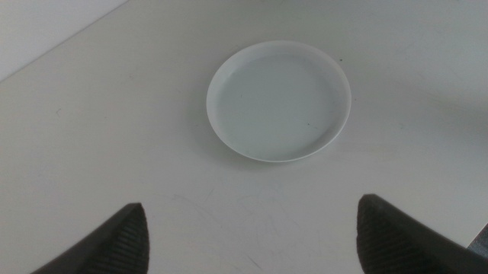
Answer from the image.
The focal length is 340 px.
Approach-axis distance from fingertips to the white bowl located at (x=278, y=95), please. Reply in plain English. For the fingertips to be even with the white bowl located at (x=278, y=95), the arm must advance 36.8 cm.
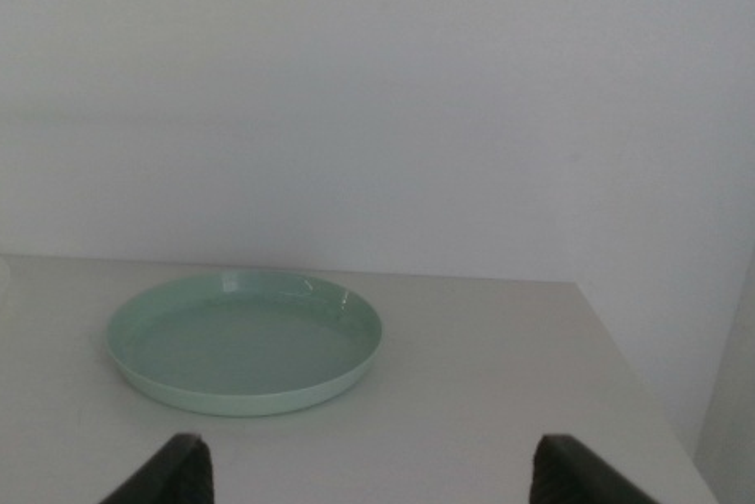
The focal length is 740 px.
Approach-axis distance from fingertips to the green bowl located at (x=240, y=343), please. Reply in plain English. For the fingertips to be even with the green bowl located at (x=240, y=343), the arm must advance 38.1 cm.
